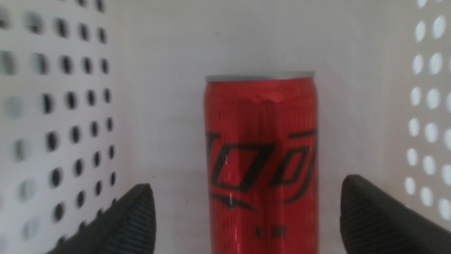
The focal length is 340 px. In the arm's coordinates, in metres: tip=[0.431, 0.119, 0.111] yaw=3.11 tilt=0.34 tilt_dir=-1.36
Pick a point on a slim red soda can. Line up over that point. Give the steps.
Slim red soda can: pixel (261, 164)
Where the gripper would land: (257, 180)
Error right in the image ≈ 0.003 m
Error up in the image ≈ 0.007 m
Image right, in the arm's axes = (cos(yaw), sin(yaw)) = (cos(3.11), sin(3.11)) = (-1.000, 0.032)
Image up, in the arm's axes = (-sin(yaw), cos(yaw)) = (-0.032, -1.000)
Move = error right · image right + error up · image up = 0.003 · (-1.000, 0.032) + 0.007 · (-0.032, -1.000) = (-0.003, -0.007) m
Goal = tip + move = (0.431, 0.119) + (-0.003, -0.007) = (0.428, 0.112) m
Distance to move = √((-0.003)² + (-0.007)²) = 0.008 m
Lined up to begin with (within 0.02 m)? 0.008 < 0.02, so yes
